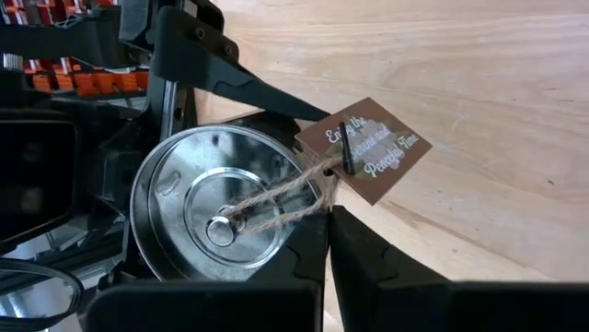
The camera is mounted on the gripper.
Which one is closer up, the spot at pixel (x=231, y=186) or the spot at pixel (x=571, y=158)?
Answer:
The spot at pixel (x=231, y=186).
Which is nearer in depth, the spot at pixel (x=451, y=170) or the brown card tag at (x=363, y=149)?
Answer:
That would be the brown card tag at (x=363, y=149).
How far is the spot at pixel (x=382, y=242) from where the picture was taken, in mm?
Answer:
Estimated at 75 millimeters.
